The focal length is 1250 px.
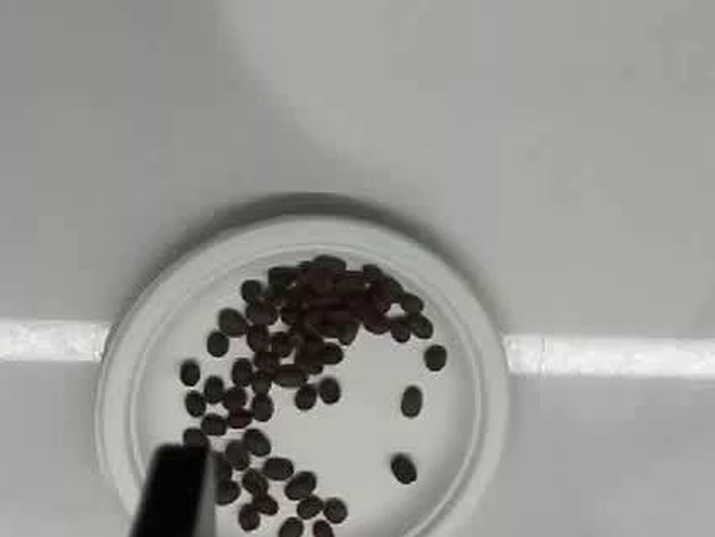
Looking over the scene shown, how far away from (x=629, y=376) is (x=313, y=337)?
126 mm

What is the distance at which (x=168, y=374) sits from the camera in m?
0.45

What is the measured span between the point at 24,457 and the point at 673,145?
0.864 ft

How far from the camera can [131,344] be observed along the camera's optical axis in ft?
1.43

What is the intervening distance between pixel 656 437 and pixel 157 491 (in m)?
0.38

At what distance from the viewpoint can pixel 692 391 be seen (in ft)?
1.61

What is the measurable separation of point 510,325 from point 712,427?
0.10 meters

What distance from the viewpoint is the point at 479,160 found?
0.45m

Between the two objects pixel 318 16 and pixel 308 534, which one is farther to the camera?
pixel 308 534

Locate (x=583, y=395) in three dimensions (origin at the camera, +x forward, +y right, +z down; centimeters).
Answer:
(48.3, 8.7, 4.9)

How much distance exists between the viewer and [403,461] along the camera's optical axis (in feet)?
1.54

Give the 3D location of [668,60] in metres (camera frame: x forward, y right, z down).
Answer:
(0.452, 0.110, -0.073)

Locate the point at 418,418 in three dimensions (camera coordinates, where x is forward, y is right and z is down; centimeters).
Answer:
(46.9, 2.3, 5.7)

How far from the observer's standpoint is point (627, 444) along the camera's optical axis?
49.1 cm

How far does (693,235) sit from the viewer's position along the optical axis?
473 millimetres

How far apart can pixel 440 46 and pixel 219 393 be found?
146 mm

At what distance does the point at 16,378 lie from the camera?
0.44 m

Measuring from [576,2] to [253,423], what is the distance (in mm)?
189

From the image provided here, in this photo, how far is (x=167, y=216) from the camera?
43.6 centimetres

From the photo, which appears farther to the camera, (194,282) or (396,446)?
(396,446)
